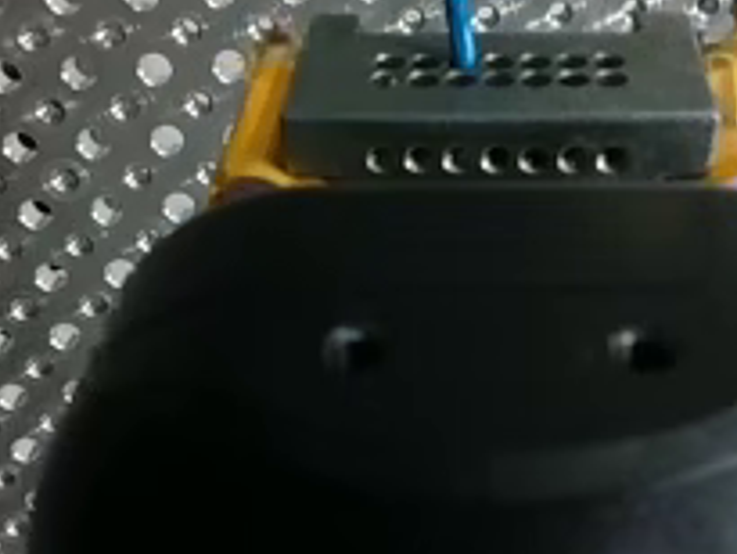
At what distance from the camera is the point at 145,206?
0.32 m

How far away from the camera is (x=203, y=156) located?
12.24 inches

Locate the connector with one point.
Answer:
(490, 102)

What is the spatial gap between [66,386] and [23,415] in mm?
19

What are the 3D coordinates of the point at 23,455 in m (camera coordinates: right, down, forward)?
(-0.111, 0.057, 0.359)

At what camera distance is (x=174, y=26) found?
0.964 ft

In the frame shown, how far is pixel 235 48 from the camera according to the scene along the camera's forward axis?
29.6 cm

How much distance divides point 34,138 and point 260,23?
72mm

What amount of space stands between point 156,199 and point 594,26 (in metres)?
0.13

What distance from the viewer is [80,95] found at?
0.30 meters

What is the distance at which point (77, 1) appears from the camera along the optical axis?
29.4cm

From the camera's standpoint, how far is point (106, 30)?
297mm

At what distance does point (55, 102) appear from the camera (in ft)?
1.00

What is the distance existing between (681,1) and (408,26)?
0.07 m

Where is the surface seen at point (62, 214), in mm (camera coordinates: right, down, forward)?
(-87, -18, 319)
